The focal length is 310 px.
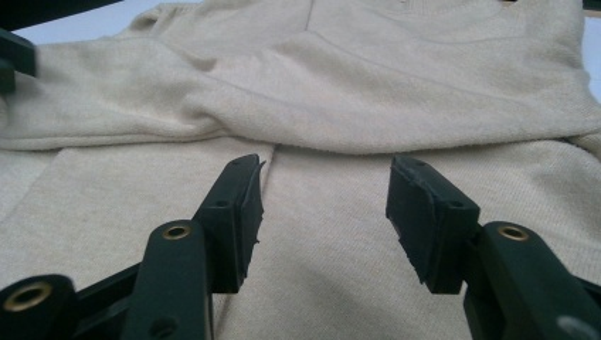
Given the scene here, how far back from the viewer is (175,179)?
0.176 metres

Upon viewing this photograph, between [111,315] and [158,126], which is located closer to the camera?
[111,315]

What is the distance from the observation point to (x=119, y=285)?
65 millimetres

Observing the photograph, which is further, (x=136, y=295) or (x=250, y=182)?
(x=250, y=182)

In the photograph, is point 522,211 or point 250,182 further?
point 522,211

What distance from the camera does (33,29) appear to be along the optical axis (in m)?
0.397

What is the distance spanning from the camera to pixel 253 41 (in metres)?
0.313

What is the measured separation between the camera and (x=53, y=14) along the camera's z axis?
45.3 cm

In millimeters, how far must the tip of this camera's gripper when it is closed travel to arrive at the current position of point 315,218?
43

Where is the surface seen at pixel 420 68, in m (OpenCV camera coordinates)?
(0.101, -0.085, 0.257)

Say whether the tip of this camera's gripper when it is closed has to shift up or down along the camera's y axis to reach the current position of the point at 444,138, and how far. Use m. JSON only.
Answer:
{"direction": "up", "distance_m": 0.026}

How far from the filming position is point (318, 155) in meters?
0.185

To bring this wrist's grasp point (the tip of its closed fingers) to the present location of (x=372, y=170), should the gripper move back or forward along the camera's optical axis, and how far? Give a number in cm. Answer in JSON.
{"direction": "forward", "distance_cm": 6.1}

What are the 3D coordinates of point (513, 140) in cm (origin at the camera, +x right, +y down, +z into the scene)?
(12.6, -1.7, 18.0)

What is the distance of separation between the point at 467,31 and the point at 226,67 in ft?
0.737

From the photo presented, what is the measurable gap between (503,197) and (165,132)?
0.201 meters

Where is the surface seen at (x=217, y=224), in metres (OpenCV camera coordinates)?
(-0.019, 0.013, 0.072)

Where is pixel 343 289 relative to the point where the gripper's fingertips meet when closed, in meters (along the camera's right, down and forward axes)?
(0.009, 0.043, 0.013)

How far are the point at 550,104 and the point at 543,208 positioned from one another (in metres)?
0.094

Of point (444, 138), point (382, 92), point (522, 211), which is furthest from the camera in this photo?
point (382, 92)

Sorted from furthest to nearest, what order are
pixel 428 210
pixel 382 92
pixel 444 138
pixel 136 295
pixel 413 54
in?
pixel 413 54 > pixel 382 92 > pixel 444 138 > pixel 428 210 > pixel 136 295

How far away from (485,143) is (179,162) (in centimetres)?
18.3

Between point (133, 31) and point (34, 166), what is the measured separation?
0.739 ft

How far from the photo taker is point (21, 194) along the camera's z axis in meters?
0.175

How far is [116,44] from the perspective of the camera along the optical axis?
11.65 inches

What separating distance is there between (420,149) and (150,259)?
16.1cm

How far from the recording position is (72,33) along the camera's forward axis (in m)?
0.373
